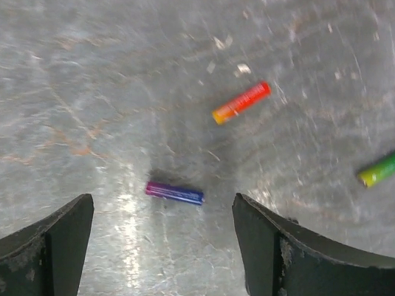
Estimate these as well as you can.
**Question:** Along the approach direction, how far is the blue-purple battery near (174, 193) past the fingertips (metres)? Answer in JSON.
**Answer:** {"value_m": 0.039}

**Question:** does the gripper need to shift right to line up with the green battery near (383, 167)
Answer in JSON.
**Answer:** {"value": true}

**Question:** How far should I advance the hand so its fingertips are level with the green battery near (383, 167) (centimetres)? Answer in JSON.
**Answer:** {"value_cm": 3.8}

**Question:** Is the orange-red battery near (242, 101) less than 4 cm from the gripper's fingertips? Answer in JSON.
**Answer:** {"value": false}

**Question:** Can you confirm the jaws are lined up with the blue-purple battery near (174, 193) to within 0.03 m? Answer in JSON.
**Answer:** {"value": false}

